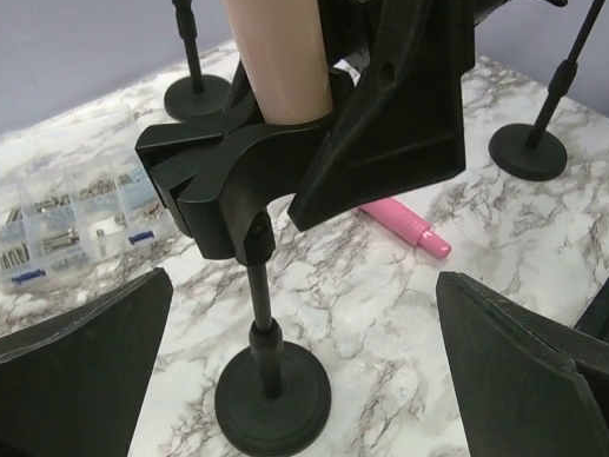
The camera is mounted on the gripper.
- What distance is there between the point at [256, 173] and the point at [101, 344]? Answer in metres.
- 0.109 meters
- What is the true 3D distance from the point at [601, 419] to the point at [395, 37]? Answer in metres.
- 0.132 meters
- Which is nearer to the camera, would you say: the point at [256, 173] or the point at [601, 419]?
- the point at [601, 419]
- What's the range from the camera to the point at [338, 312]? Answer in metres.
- 0.500 meters
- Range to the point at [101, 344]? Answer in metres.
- 0.107 meters
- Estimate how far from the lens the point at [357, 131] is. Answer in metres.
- 0.180 meters
